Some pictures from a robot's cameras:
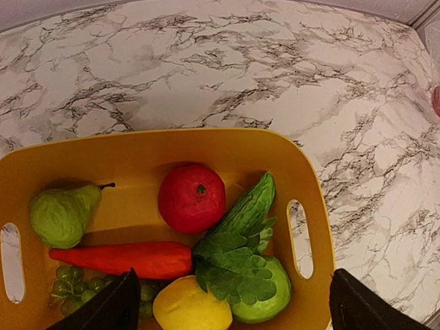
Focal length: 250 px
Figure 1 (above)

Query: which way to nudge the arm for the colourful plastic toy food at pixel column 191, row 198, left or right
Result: left
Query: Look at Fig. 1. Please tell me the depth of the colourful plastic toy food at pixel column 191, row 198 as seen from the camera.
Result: 233 millimetres
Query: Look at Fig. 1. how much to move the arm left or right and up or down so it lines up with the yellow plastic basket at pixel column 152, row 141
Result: 69 millimetres to the left, then 11 millimetres up
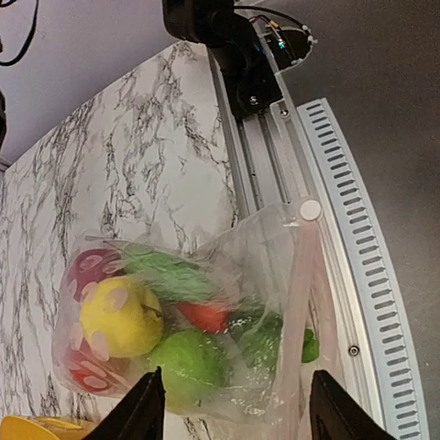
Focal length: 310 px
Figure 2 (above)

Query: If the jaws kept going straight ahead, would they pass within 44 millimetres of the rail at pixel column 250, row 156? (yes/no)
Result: yes
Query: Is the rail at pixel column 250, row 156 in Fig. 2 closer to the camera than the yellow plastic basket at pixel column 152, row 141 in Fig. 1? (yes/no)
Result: no
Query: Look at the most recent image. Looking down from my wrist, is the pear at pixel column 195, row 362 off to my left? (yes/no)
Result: yes
